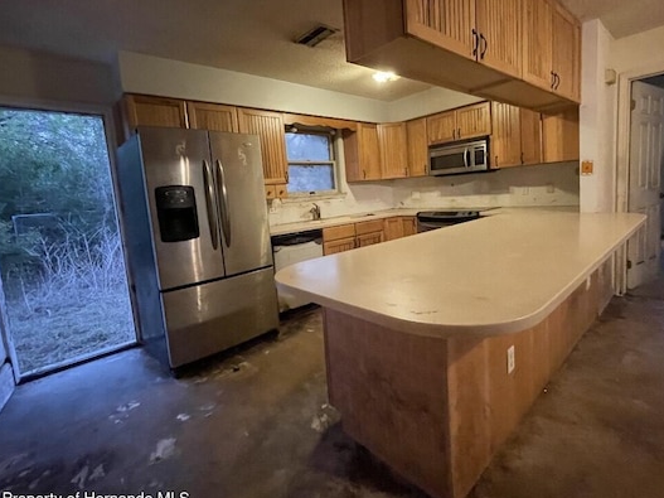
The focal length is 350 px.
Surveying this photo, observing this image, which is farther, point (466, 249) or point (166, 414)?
point (166, 414)

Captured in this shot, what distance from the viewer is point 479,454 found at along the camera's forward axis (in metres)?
1.39

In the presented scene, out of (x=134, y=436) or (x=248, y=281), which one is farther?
(x=248, y=281)

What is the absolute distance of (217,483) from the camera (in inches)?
62.2

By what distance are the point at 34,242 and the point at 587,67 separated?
468cm

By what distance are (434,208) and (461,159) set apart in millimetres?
900

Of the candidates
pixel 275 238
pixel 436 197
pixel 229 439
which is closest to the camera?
pixel 229 439

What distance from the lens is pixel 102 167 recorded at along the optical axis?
306 centimetres

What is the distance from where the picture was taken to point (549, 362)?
1.98 m

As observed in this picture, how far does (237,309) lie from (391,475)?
1.73 metres

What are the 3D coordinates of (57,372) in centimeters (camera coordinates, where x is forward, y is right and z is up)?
(284, -210, -94)

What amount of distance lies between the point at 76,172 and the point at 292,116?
79.2 inches

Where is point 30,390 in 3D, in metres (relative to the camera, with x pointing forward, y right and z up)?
(2.61, -2.11, -0.99)

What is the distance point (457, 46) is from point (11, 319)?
12.2ft

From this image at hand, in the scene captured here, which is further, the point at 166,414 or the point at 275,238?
the point at 275,238

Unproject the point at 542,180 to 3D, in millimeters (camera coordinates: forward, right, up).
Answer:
(3678, 2345, 762)

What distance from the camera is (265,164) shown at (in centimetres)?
349

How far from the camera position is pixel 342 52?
2852mm

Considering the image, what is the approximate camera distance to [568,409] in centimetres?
178

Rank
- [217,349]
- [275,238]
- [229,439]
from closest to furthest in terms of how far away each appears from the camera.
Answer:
[229,439], [217,349], [275,238]

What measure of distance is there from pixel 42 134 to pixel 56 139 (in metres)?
0.09

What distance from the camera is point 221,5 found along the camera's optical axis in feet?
6.91

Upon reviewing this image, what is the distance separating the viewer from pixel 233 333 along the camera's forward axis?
2.82 m
